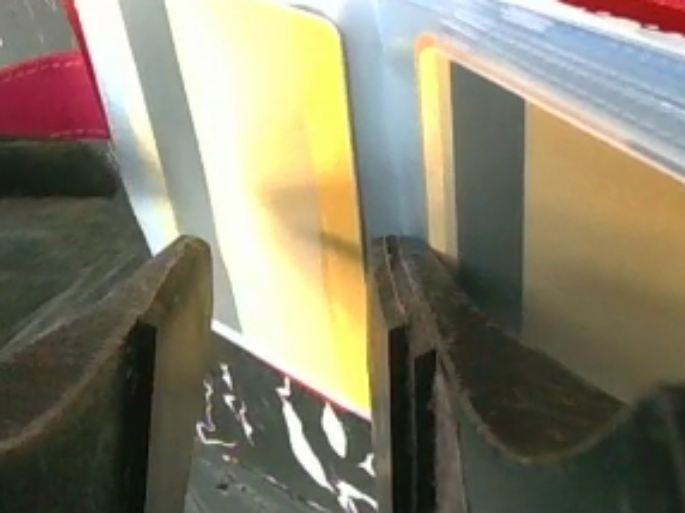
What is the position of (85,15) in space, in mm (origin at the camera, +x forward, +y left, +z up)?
(161, 45, 42)

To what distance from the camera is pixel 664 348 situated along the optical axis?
0.12 meters

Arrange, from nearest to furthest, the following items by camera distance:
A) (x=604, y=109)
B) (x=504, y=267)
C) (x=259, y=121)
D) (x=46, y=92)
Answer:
(x=604, y=109) < (x=504, y=267) < (x=259, y=121) < (x=46, y=92)

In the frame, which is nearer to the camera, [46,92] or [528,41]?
[528,41]

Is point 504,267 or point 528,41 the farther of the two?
point 504,267

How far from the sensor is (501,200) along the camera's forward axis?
0.12 metres

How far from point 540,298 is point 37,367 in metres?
0.07

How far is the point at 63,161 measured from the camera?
0.568 feet

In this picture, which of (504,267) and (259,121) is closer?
(504,267)

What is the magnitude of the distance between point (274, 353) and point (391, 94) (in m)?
0.08

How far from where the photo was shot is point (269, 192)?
159 mm

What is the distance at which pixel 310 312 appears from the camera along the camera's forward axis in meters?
0.17

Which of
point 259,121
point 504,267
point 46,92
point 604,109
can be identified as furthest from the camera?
point 46,92

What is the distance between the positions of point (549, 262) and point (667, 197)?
22 mm

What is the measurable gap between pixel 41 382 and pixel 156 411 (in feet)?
0.05

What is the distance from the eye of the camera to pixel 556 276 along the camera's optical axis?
122mm

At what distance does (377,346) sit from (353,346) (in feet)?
0.10

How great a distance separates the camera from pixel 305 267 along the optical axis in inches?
6.51

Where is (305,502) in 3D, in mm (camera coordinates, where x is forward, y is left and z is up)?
(255, 10, -63)

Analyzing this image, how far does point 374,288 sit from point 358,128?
0.083 feet

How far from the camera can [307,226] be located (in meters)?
0.16

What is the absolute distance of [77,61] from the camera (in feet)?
0.62

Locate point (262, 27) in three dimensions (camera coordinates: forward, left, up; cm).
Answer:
(13.5, 1.2, 3.4)
